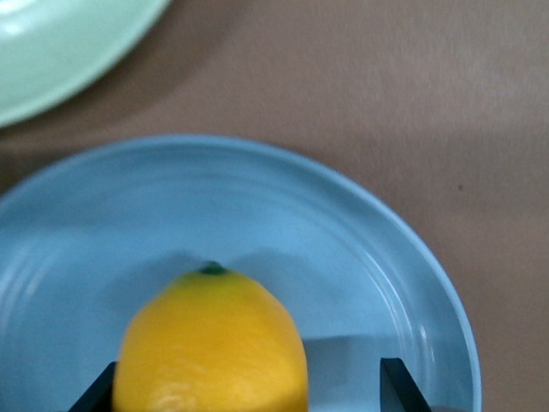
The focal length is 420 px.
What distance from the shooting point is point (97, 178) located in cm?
15.3

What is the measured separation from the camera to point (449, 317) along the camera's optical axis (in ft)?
0.53

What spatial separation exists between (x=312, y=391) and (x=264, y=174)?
90 mm

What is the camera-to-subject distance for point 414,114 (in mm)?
153

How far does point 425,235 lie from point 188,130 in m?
0.10

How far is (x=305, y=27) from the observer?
0.490 ft

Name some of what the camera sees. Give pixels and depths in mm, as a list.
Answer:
- yellow-orange lemon [212,375]: 111 mm
- blue plate [315,224]: 158 mm

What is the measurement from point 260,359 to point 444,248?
0.09 metres

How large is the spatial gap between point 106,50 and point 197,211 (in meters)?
0.06

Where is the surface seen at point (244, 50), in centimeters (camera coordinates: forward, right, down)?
(15.1, -1.1, -5.6)

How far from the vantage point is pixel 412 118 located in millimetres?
154

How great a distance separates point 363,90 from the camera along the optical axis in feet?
0.50

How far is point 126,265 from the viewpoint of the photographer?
0.16 metres

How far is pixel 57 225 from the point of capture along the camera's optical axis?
0.15 m

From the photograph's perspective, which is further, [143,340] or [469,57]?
[469,57]

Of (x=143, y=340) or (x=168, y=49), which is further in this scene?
(x=168, y=49)

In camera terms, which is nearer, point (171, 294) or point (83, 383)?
point (171, 294)

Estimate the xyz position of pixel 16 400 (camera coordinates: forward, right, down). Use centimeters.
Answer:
(16.2, -10.0, 7.6)
